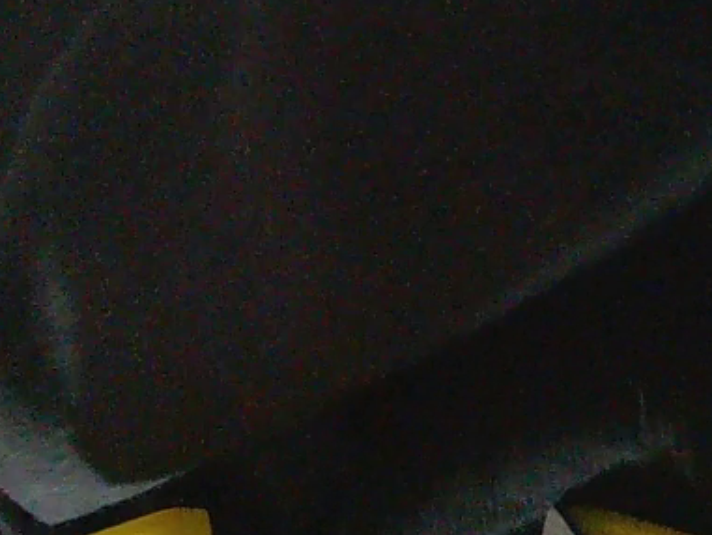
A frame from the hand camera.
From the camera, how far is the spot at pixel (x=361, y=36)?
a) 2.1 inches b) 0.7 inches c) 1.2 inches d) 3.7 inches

d

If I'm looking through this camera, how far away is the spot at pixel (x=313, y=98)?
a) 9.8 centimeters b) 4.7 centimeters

a

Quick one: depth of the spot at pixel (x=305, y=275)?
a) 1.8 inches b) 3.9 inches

b

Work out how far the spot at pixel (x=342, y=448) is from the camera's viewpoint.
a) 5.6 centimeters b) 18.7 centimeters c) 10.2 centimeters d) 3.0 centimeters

c

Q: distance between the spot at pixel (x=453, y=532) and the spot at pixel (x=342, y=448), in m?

0.018 meters

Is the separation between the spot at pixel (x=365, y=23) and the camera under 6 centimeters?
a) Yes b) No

b

